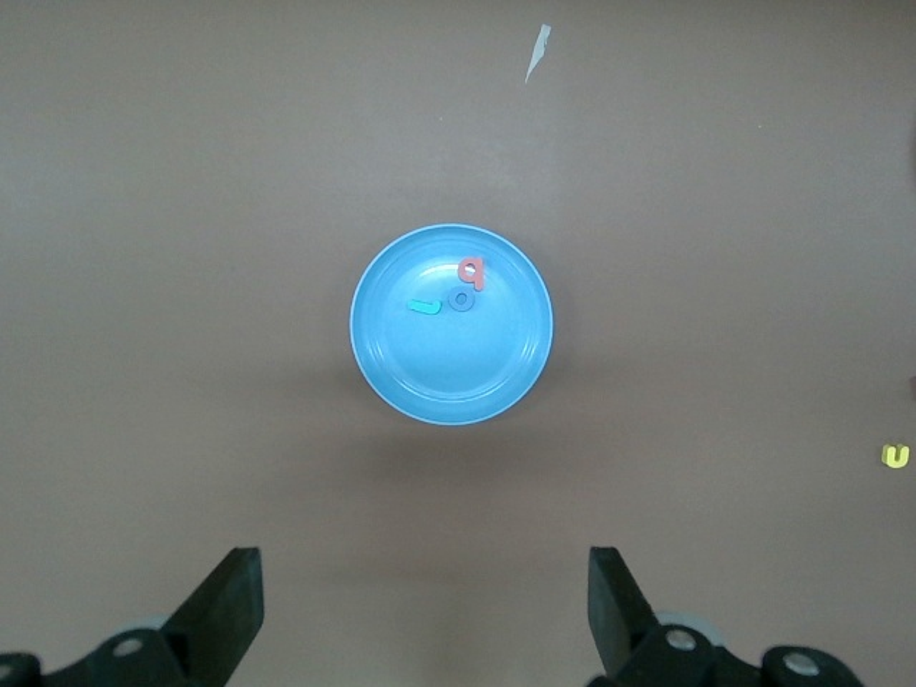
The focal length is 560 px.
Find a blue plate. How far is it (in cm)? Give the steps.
Pixel: (430, 377)
Opposite edges: (379, 252), (523, 396)
Size in the image = √((523 − 379)² + (396 − 252)²) = 204 px
True size ≈ 19.9 cm
Distance = focal length × true size / size in the image = 560 × 19.9 / 204 = 54.6 cm
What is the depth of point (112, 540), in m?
0.60
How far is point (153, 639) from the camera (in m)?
0.11
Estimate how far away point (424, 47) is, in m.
0.52
